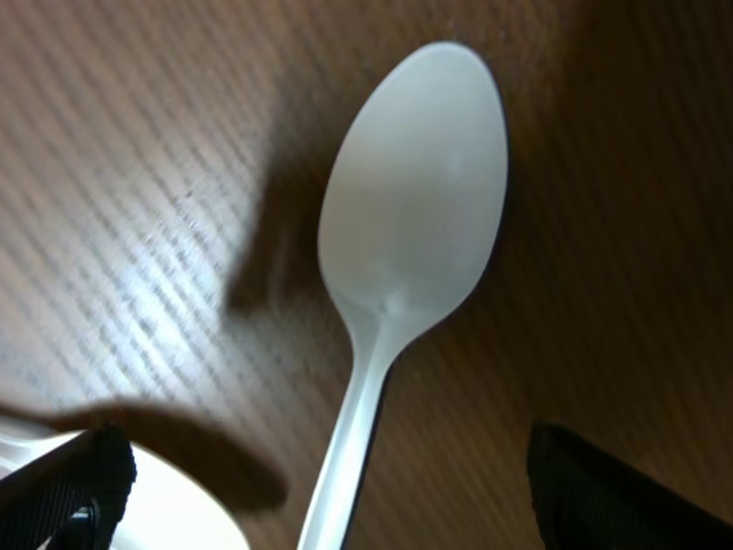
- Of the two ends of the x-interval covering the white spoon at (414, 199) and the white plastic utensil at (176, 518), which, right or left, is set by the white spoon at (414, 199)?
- right
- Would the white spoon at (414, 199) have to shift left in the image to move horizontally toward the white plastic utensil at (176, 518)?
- yes
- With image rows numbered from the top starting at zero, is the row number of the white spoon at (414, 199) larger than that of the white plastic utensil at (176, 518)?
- no
